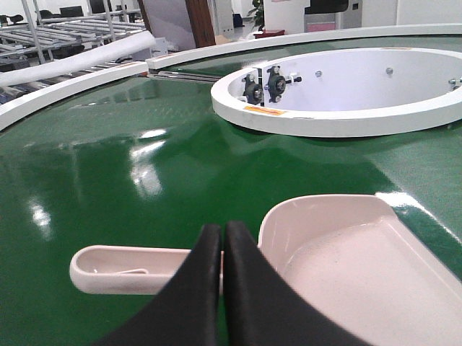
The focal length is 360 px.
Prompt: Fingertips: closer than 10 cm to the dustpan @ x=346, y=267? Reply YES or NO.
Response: NO

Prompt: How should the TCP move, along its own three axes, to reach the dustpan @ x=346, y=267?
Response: 11.3 cm right / 13.5 cm down / 15.9 cm forward

